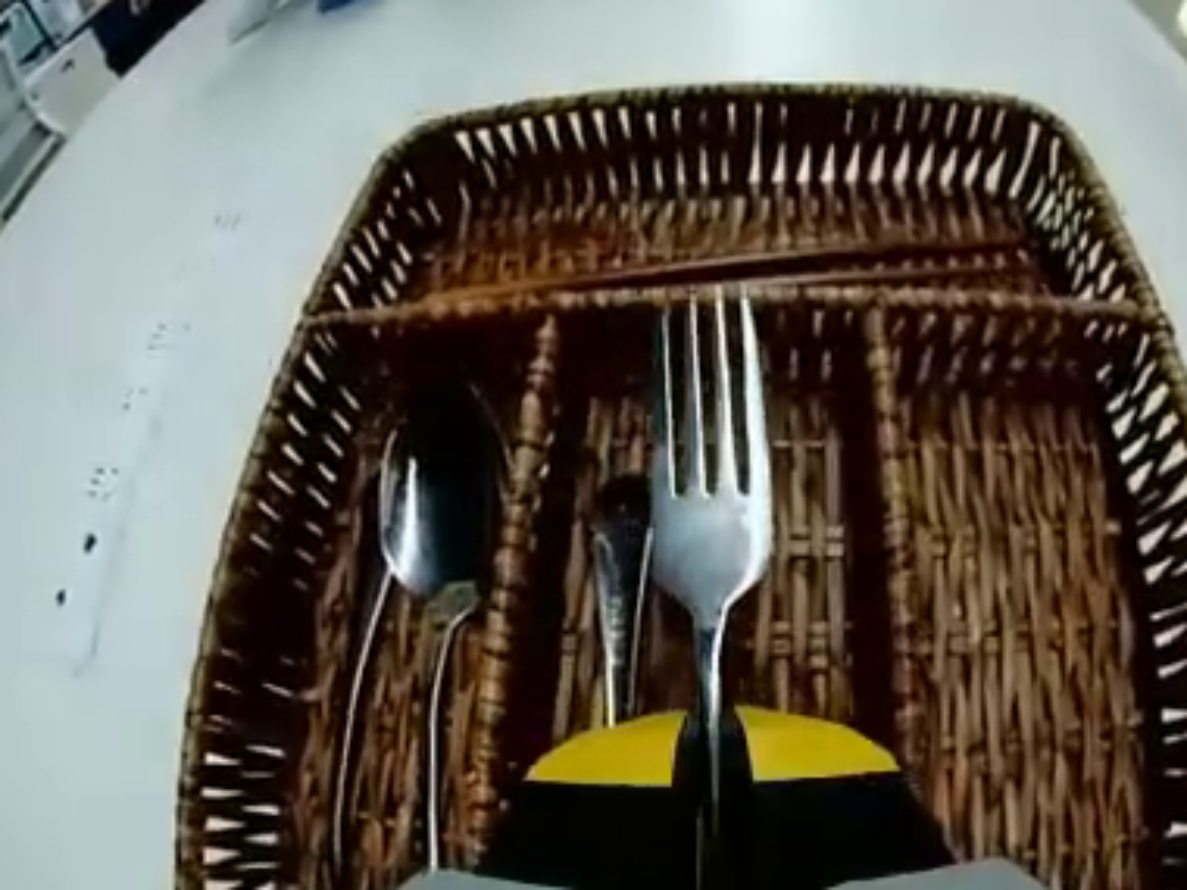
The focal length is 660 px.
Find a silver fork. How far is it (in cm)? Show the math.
Position in the image: (716, 526)
Endpoints: (654, 560), (766, 560)
Size in pixels = 766 - 654 = 112 px
Real size ≈ 2.3 cm
Depth = focal length * real size / size in pixels = 660 * 2.3 / 112 = 13.6 cm
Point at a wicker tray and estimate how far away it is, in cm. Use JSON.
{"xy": [1007, 588], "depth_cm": 16.2}
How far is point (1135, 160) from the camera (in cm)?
24.9
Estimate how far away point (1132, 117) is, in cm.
26.6
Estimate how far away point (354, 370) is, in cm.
19.1
